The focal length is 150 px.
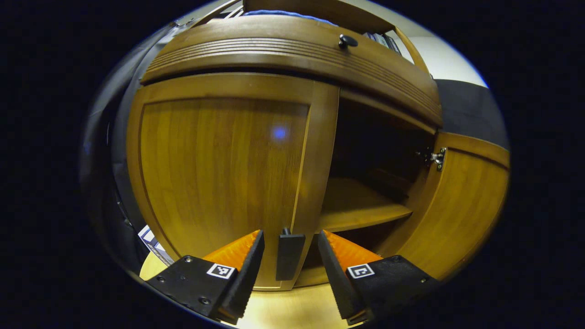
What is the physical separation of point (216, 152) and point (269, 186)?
0.209ft

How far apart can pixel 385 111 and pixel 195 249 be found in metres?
0.349

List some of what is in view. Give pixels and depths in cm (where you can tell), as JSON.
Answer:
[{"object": "inner shelf", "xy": [356, 205], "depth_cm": 25.7}, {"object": "wooden shoe cabinet", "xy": [292, 50]}, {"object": "dark knob", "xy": [347, 41]}]

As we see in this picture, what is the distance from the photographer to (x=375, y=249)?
11.85 inches

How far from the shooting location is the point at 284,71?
108 millimetres

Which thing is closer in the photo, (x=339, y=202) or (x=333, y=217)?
(x=333, y=217)

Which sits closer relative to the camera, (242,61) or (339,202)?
(242,61)

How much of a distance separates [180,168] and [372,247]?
48.1 centimetres

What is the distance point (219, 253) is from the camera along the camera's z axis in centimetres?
8.3

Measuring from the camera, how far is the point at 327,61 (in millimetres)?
102

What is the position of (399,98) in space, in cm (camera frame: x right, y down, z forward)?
(13.0, -9.5, 12.2)

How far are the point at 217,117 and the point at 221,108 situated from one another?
0.010m

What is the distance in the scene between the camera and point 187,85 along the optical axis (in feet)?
0.289

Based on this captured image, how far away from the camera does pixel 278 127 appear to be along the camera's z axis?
4.87 inches

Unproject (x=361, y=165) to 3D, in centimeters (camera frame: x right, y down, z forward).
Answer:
(21.2, -0.5, 41.4)

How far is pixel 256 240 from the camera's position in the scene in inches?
4.53

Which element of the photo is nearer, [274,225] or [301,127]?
[301,127]

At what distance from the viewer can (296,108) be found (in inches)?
4.71
